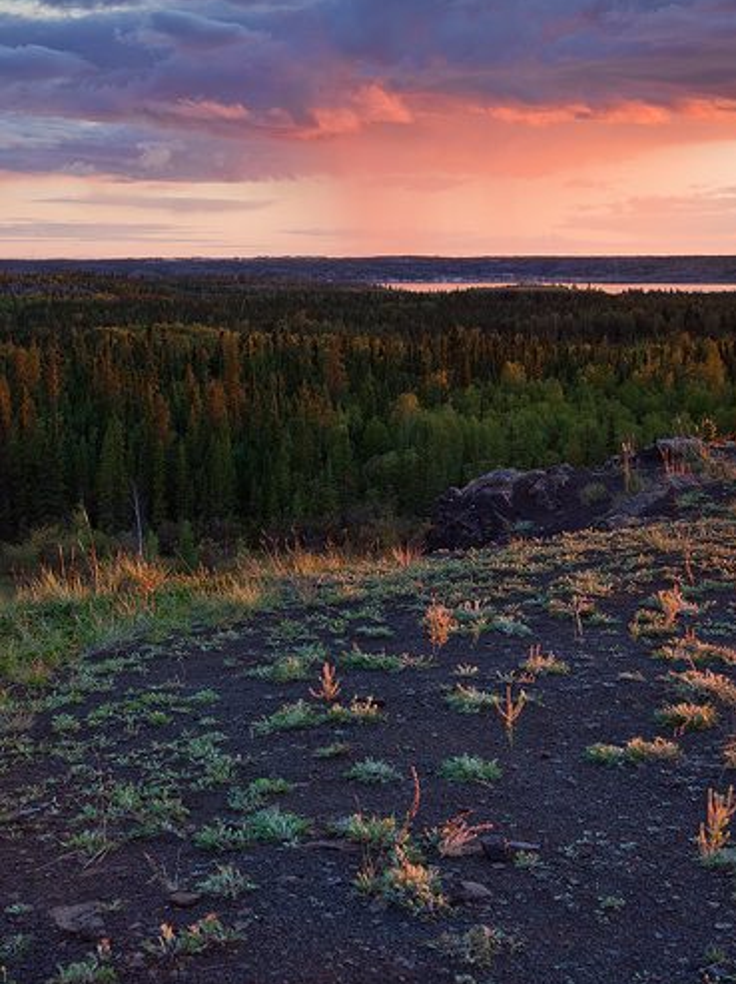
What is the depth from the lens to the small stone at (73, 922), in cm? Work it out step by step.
Edge pixels: (48, 912), (104, 912)
Actual span parallel to the image plane ≈ 32.8 cm
Span in pixels = 104 − 48 = 56 px
Focal length ≈ 870 px
Depth = focal length × actual span / span in pixels = 870 × 32.8 / 56 = 509.6 cm
